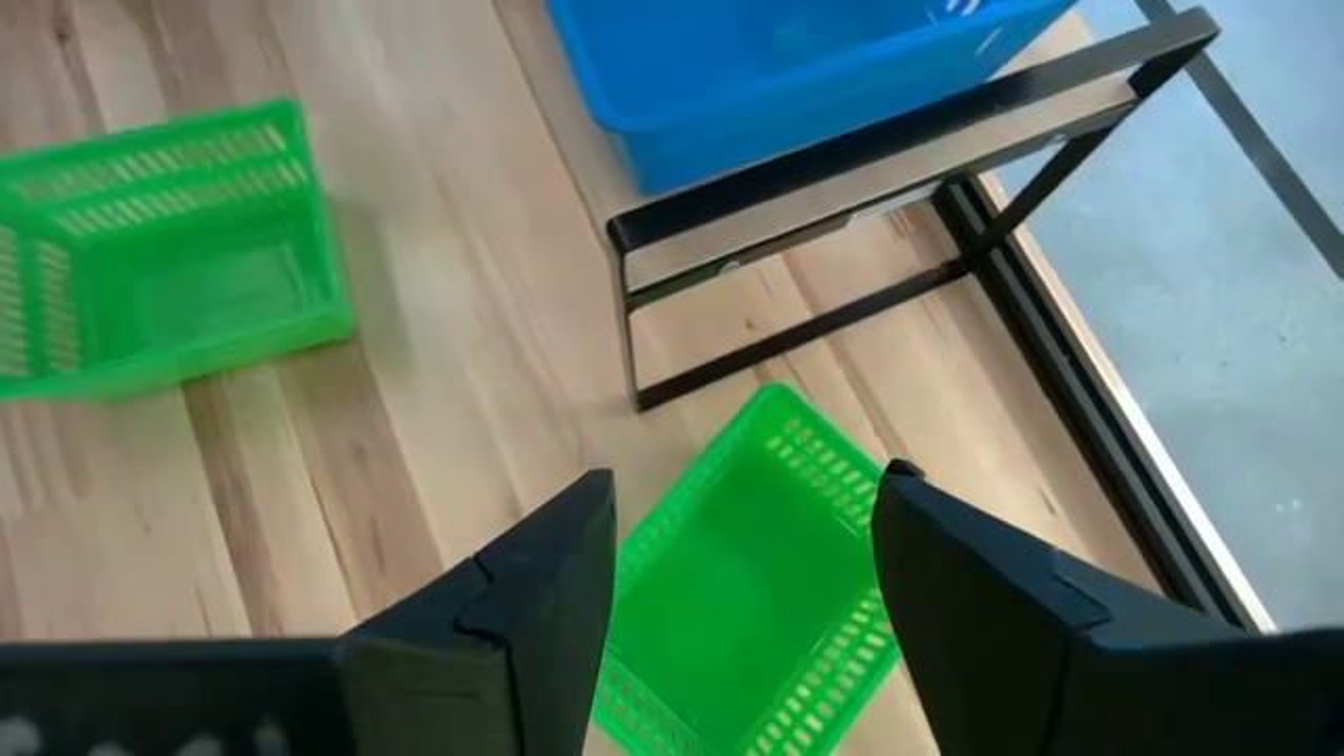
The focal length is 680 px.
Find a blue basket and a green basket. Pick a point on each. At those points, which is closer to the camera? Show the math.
Blue basket: pixel (782, 49), depth ≈ 25.1 cm
Green basket: pixel (175, 280), depth ≈ 35.3 cm
Comparison: 25.1 < 35.3
Answer: blue basket
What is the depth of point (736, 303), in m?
0.373
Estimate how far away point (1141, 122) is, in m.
1.503
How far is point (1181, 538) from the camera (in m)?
0.339
